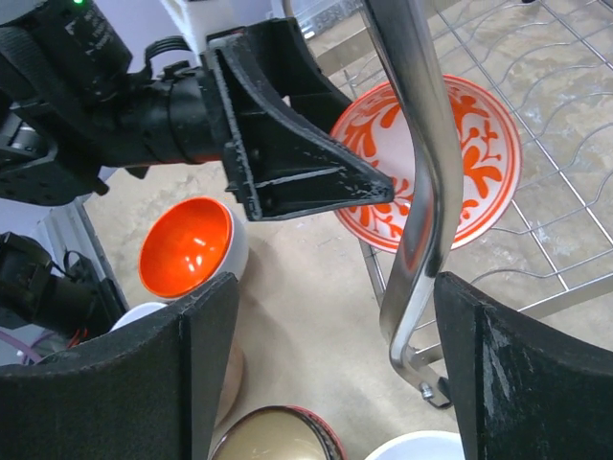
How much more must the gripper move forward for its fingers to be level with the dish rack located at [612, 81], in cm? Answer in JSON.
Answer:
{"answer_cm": 27.4}
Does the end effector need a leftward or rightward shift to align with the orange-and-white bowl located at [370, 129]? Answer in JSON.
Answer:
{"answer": "right"}
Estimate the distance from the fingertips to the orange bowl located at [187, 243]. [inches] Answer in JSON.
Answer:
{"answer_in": 13.9}
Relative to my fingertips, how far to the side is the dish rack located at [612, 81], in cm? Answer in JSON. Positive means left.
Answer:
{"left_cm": -25.8}
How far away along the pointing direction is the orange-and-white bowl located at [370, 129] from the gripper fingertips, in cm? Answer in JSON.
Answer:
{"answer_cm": 12.5}
